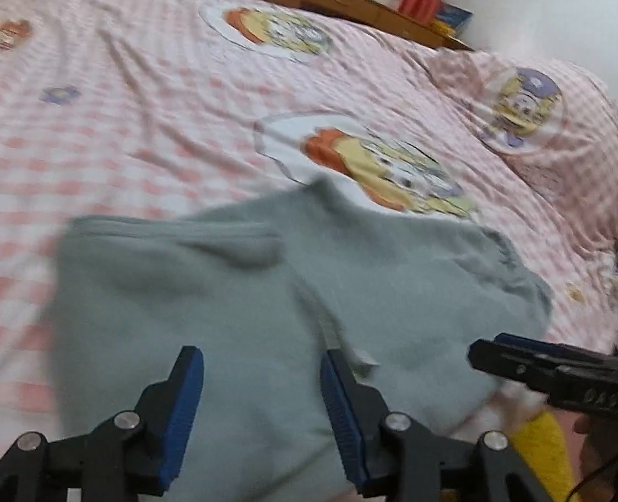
Operator: Find the distance between the bed at pixel (108, 125) and the spot at (156, 133). Measure in centimetres. Answer in JSON.
Robot: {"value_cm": 5.8}
Operator: The bed at pixel (108, 125) is how far from the camera in centimetres? Answer in JSON.
Robot: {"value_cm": 29.9}
Operator: camera to the spot at (482, 133) distance pls
Measure in centimetres. Answer in JSON.
Robot: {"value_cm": 82.2}
Operator: In the actual world, the spot at (38, 286) is how far from the spot at (87, 70) in centimetres? Answer in JSON.
Robot: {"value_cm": 40.5}
Operator: Check whether the distance from the camera to the spot at (38, 286) is below 30 centimeters. Answer in JSON.
Robot: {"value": true}
Operator: What's the camera depth reading for the spot at (125, 10) in centimetres? Answer in JSON.
Robot: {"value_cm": 57.0}
Operator: please estimate depth for the spot at (498, 130)
Measure in centimetres. Answer in JSON.
Robot: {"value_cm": 79.8}
